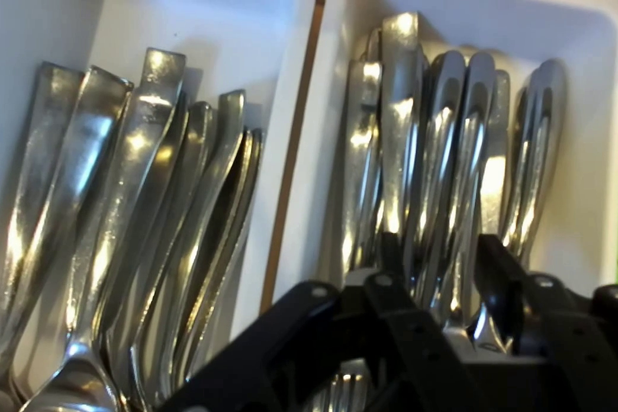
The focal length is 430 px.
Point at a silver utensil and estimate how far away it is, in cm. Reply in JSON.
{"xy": [196, 246], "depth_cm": 18.0}
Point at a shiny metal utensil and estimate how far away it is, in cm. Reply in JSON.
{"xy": [104, 89], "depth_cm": 19.0}
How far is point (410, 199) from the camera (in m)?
0.188
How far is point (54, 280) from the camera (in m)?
0.177
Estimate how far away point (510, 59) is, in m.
0.214
